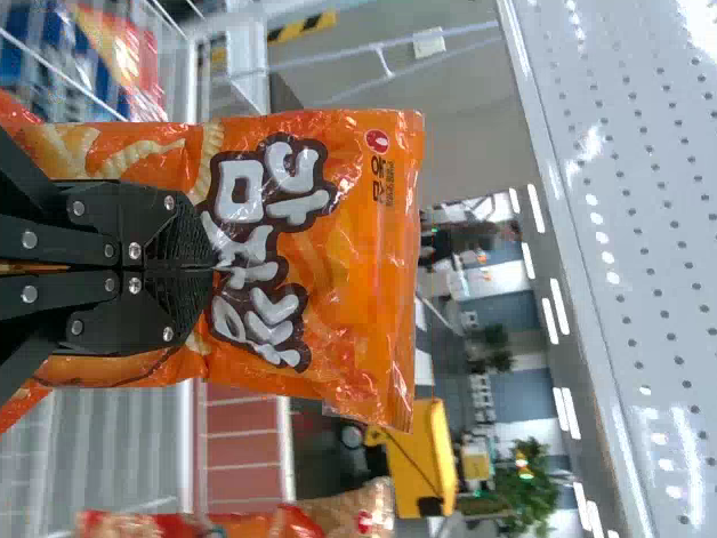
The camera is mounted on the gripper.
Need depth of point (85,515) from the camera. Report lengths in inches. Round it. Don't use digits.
twelve inches

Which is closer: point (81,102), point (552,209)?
point (552,209)

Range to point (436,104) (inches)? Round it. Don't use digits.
sixty-six inches

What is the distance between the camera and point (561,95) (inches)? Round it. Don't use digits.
fifteen inches

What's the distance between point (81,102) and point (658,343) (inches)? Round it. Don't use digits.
twenty inches

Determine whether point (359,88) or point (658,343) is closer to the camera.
point (658,343)

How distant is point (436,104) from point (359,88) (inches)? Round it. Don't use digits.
twelve inches

